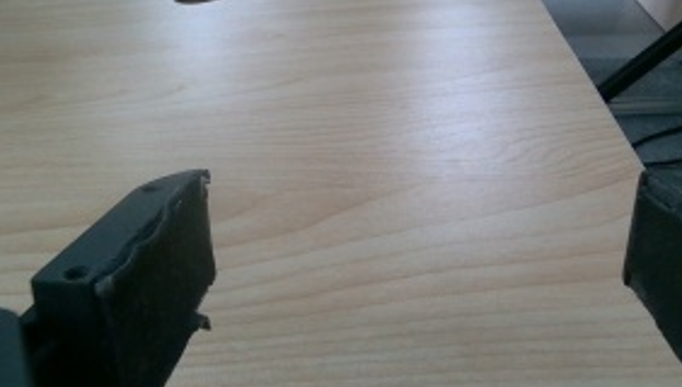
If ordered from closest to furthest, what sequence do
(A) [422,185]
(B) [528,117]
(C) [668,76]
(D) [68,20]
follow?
(A) [422,185], (B) [528,117], (D) [68,20], (C) [668,76]

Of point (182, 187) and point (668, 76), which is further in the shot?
point (668, 76)

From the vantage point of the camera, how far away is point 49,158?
253 mm

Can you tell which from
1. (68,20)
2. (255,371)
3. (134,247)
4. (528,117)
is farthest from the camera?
(68,20)

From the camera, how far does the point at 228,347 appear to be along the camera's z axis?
15.7 centimetres

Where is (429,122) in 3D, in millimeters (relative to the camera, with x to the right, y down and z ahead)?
(41, -33, 238)

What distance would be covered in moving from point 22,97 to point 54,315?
292 mm

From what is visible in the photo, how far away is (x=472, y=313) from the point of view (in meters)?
0.155

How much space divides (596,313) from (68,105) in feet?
0.912

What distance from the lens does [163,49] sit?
343 mm

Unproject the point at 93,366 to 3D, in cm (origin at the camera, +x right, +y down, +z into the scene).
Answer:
(-3.0, 2.1, 6.7)

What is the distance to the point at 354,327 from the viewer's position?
0.514 feet

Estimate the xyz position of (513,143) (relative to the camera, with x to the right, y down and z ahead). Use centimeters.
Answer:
(7.3, -2.1, 21.7)

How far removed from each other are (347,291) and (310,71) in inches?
6.29

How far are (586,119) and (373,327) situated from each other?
0.140 m

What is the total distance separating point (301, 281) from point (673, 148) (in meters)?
1.320

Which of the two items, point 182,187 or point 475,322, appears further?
point 475,322

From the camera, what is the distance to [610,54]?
1632 millimetres

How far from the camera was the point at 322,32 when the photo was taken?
33.5 cm

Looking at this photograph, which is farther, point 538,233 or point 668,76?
point 668,76

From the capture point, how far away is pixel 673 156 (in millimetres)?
1189

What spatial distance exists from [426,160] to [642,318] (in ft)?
0.325

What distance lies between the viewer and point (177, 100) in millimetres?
284
